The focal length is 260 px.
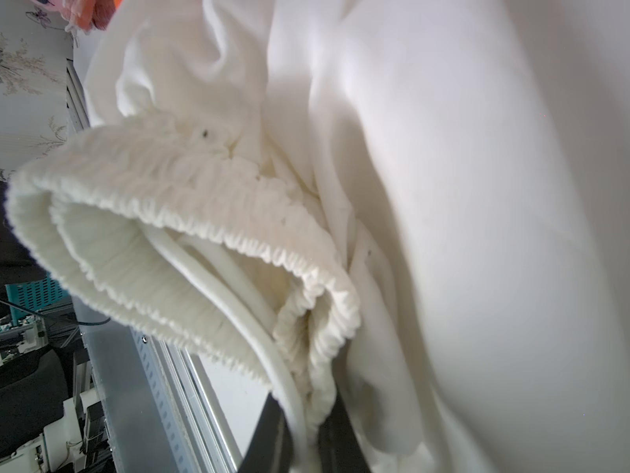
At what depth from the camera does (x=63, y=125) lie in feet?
1.505

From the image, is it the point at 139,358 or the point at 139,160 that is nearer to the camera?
the point at 139,160

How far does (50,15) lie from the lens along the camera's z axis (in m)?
0.398

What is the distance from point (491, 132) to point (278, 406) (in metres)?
0.079

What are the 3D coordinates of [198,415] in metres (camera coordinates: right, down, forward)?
(-0.103, 0.147, 0.227)

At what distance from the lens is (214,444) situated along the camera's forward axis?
213 millimetres

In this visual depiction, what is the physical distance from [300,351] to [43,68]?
0.643 metres

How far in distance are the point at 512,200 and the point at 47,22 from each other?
25.92 inches

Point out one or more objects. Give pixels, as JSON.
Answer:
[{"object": "thick ribbed waistband", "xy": [179, 228]}]

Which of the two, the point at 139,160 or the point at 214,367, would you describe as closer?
the point at 139,160

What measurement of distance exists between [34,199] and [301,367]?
0.246 ft

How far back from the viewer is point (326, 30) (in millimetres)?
73

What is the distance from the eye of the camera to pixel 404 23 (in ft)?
0.197

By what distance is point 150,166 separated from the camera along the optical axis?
0.060m

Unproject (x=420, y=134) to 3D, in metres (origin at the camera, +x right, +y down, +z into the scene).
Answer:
(0.023, -0.021, 0.060)

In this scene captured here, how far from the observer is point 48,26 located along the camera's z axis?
0.397m

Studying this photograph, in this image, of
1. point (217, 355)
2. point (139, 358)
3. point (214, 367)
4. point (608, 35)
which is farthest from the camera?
point (139, 358)

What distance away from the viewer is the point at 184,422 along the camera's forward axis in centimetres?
24.8
